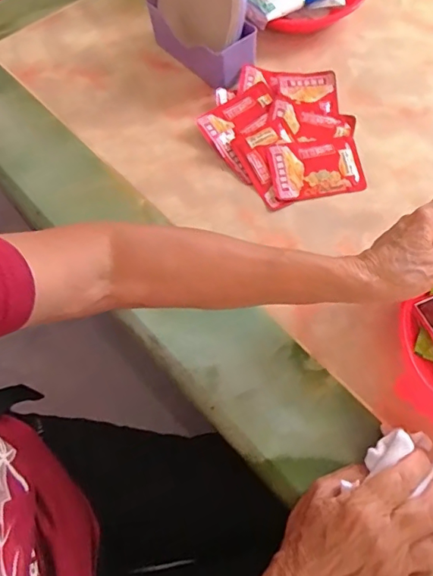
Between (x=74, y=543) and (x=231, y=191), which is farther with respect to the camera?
(x=231, y=191)

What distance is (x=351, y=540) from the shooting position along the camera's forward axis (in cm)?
35.8

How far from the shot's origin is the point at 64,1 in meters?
0.708

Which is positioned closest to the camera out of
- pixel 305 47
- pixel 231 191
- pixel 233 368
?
pixel 233 368

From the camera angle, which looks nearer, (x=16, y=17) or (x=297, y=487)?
(x=297, y=487)

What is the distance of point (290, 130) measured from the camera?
1.787 ft

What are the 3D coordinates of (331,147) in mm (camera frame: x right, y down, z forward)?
(129, -158, 536)

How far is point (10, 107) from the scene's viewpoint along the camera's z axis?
0.627 m

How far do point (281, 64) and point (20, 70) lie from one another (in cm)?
34.0

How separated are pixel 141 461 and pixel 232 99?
1.378 feet

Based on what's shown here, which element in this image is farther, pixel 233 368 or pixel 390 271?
pixel 233 368

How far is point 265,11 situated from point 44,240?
1.426 ft

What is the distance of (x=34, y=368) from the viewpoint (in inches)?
37.92

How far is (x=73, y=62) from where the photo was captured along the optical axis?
0.652 metres

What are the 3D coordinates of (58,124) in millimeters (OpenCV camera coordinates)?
(-190, -198, 599)

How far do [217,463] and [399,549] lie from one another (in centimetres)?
23.4

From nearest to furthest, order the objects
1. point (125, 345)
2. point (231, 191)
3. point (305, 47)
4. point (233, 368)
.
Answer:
point (233, 368) < point (231, 191) < point (305, 47) < point (125, 345)

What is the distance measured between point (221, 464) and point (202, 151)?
347 millimetres

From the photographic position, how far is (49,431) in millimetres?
564

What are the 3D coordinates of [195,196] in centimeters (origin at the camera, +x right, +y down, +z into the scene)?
(-2.3, -10.3, 54.9)

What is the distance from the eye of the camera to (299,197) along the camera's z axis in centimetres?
52.3

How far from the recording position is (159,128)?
593mm

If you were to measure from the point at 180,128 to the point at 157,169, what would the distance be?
0.064m
